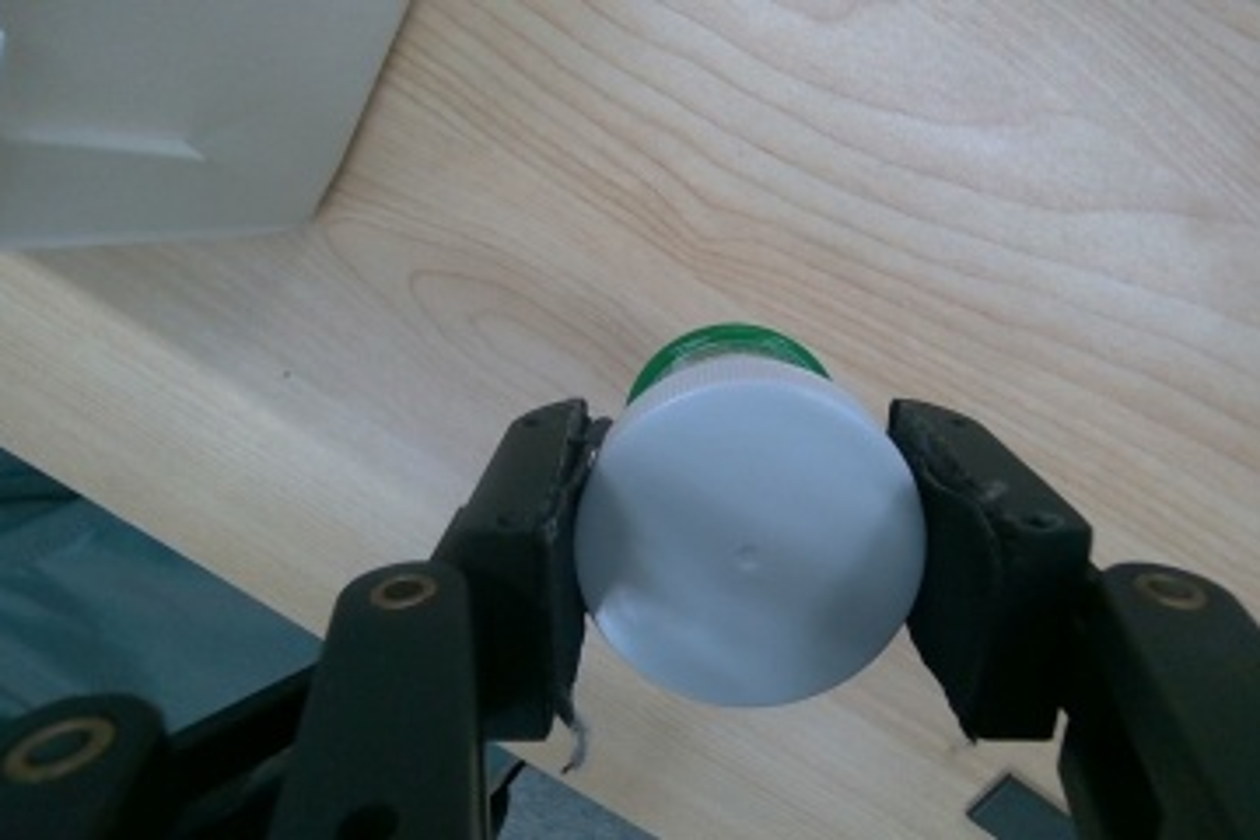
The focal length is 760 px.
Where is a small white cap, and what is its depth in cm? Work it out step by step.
Location: (747, 516)
Edge pixels: (625, 413), (870, 658)
Size in the image = sqrt((870 - 625)^2 + (658 - 413)^2) = 346 px
True size: about 3.9 cm
Distance = focal length * true size / size in the image = 760 * 3.9 / 346 = 8.6 cm
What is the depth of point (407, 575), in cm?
7.2
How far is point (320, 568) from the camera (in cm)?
25.2
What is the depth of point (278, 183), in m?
0.190
